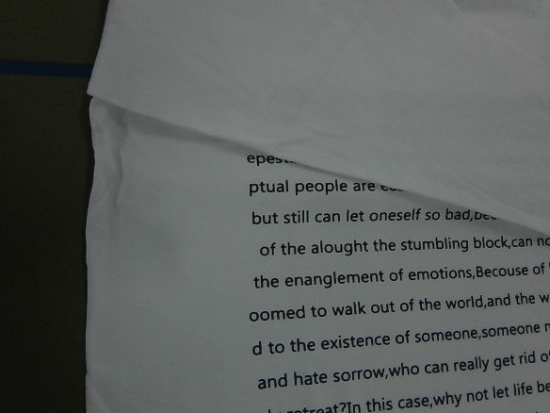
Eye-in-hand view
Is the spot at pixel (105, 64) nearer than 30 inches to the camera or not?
yep
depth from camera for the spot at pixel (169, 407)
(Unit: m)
The spot at pixel (169, 407) sits about 0.280 meters away.
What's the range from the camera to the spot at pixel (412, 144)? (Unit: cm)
About 34.3 centimeters.
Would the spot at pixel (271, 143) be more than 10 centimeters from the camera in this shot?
yep
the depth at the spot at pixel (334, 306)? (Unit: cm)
Estimated at 31.2 centimeters.
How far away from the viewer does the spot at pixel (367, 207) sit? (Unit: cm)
32.8 centimeters, roughly.
